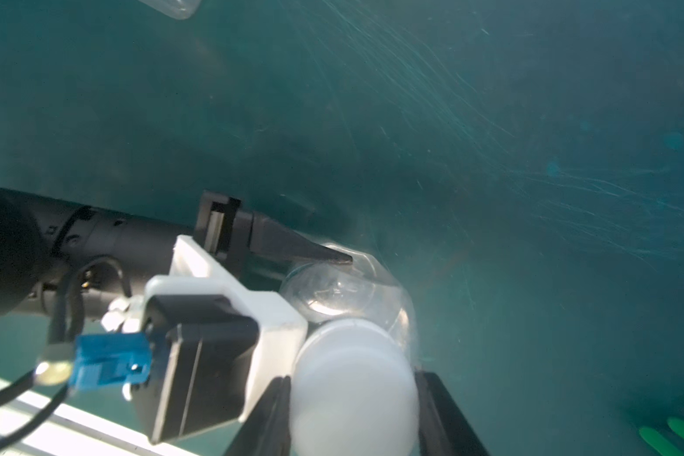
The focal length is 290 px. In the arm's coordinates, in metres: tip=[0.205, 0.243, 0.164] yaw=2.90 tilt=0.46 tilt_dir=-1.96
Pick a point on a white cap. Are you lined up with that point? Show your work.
White cap: at (352, 403)
Where the gripper would land: (344, 395)
Error right in the image ≈ 0.001 m
Error up in the image ≈ 0.003 m
Image right, in the arm's axes = (cos(yaw), sin(yaw)) = (cos(2.90), sin(2.90)) = (-0.971, 0.239)
Image up, in the arm's axes = (-sin(yaw), cos(yaw)) = (-0.239, -0.971)
Move = error right · image right + error up · image up = 0.001 · (-0.971, 0.239) + 0.003 · (-0.239, -0.971) = (-0.002, -0.003) m
New position = tip + move = (0.205, 0.243) + (-0.002, -0.003) = (0.203, 0.240) m
Length of the move = √((-0.002)² + (-0.003)²) = 0.004 m
Lined up (within 0.02 m)? 0.004 < 0.02, so yes
